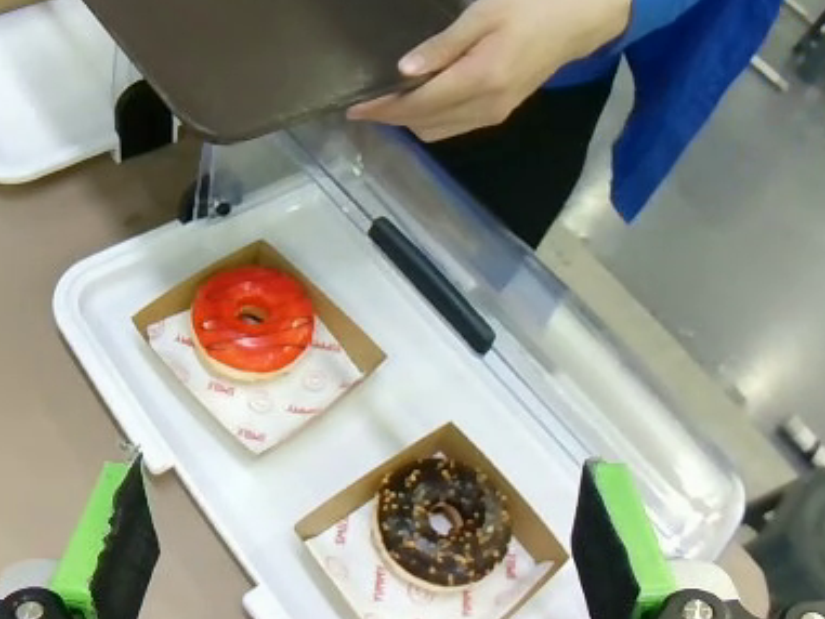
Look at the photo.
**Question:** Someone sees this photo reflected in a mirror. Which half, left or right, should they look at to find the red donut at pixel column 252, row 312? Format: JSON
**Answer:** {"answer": "right"}

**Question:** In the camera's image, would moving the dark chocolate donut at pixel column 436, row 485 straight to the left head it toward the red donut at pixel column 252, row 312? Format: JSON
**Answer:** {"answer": "yes"}

